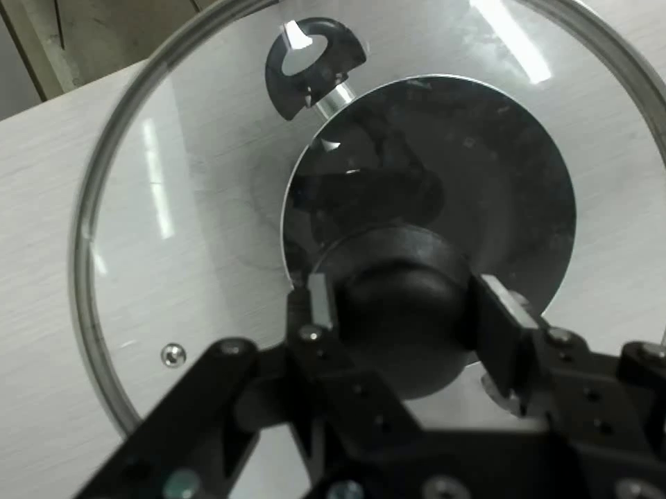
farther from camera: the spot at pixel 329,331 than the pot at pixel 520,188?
no
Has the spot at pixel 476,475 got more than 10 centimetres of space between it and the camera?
no
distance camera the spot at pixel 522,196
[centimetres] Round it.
I'd say 20 centimetres.
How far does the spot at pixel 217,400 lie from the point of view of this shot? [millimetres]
Its depth is about 99 millimetres.
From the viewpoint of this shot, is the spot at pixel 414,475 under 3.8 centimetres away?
no
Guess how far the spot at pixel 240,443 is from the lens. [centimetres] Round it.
The camera is 11 centimetres from the spot at pixel 240,443.
